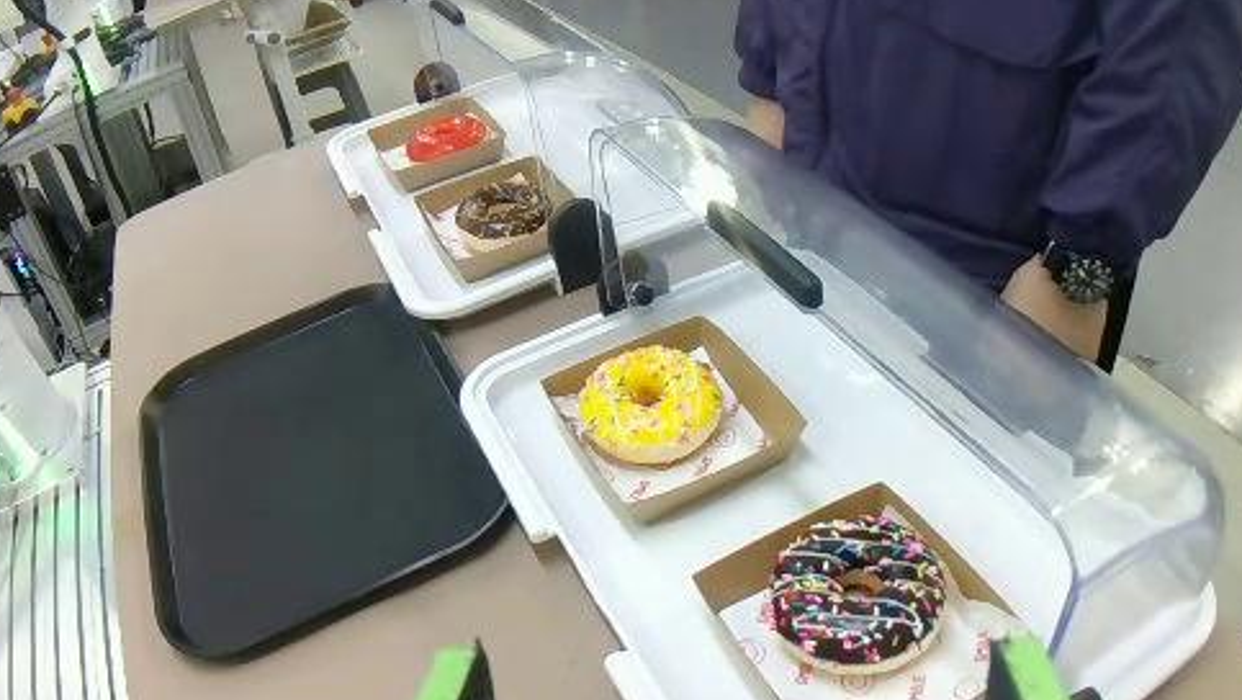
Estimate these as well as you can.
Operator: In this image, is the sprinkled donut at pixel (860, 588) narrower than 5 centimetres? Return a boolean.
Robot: false
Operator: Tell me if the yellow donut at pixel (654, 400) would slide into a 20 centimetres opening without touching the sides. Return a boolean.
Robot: true
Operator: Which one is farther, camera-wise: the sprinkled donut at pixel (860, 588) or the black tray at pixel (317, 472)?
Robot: the black tray
